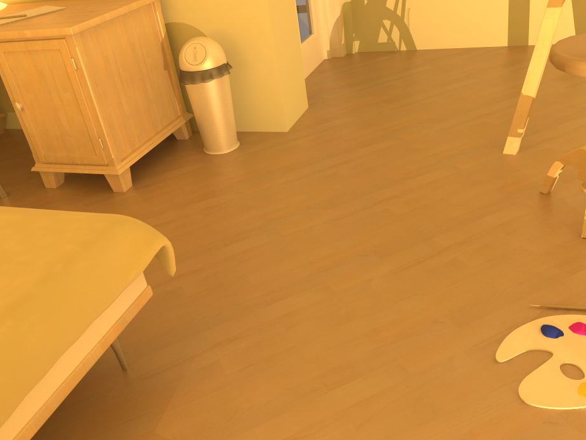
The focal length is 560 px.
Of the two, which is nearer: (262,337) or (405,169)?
(262,337)

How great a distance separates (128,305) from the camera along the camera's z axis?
1.43 metres

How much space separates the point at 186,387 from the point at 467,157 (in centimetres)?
150

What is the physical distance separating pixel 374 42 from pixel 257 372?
2.97 meters

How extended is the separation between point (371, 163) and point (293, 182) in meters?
0.35

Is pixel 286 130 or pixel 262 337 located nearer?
pixel 262 337

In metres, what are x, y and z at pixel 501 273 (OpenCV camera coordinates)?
(0.62, 0.16, 1.66)

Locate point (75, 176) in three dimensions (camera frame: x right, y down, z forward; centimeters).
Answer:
(-105, -21, 272)

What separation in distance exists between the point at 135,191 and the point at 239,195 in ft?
1.66

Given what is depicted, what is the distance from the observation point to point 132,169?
2708 mm

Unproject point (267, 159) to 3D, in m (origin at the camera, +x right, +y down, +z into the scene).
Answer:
(-0.12, -0.28, 2.59)

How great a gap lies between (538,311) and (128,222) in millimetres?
1100

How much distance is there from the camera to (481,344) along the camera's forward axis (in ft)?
4.70

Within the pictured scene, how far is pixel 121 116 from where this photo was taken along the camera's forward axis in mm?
2477

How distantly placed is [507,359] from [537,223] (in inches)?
25.7

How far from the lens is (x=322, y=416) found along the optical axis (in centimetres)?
131

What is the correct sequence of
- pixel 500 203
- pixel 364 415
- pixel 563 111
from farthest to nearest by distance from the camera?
pixel 563 111
pixel 500 203
pixel 364 415

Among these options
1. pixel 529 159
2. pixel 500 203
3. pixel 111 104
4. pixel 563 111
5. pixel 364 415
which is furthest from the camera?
pixel 563 111

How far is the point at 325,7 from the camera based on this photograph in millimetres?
3717

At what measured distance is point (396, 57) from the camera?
12.1 feet

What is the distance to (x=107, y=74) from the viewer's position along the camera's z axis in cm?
237

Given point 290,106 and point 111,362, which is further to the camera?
point 290,106

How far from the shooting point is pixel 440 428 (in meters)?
1.24
